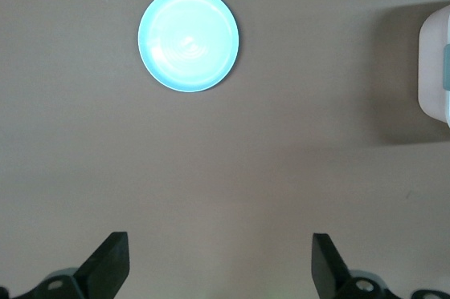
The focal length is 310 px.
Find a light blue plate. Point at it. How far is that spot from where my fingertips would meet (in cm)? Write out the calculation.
Where the fingertips would meet: at (220, 250), depth ≈ 16.4 cm
Light blue plate: at (187, 38), depth ≈ 57.9 cm
Ahead = object depth - fingertip depth = 57.9 - 16.4 = 41.5 cm
Right of the fingertips ≈ -8.6 cm
Down from the fingertips ≈ -24.0 cm
Total distance = √(ahead² + right² + down²) = √(41.5² + (-8.6)² + (-24.0)²) = 48.7 cm
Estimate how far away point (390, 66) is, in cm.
57.8
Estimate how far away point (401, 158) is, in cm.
61.2
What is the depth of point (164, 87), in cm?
60.4
